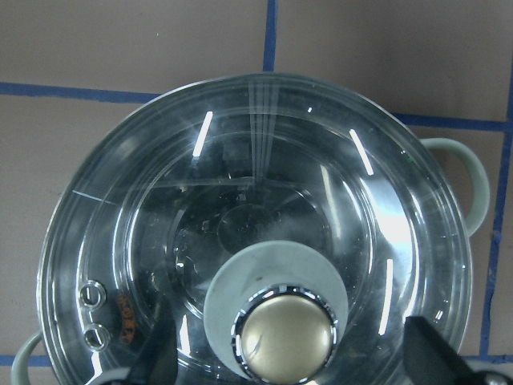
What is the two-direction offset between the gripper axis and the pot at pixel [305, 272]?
right 0.8 cm, up 2.2 cm

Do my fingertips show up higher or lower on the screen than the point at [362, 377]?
higher

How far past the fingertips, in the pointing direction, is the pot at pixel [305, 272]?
0.6 cm

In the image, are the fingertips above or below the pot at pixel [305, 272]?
below

